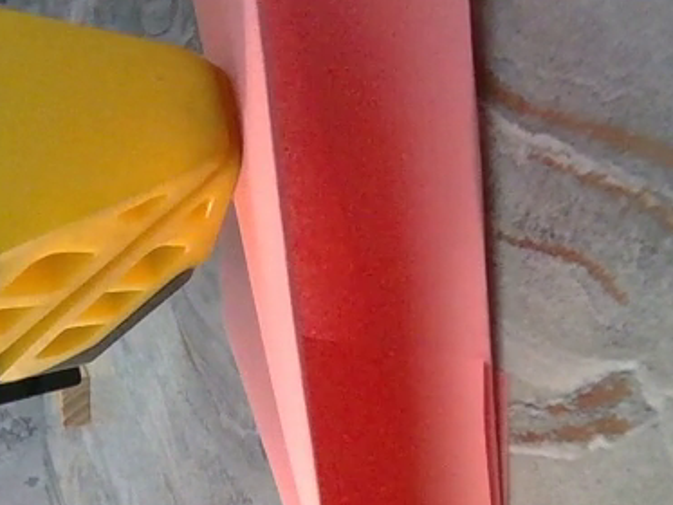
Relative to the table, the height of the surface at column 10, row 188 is two inches.
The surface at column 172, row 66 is one inch above the table.
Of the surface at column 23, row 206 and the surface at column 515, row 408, the surface at column 515, row 408 is lower.
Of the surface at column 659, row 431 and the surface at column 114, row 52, the surface at column 659, row 431 is lower.
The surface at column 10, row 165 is two inches above the table.
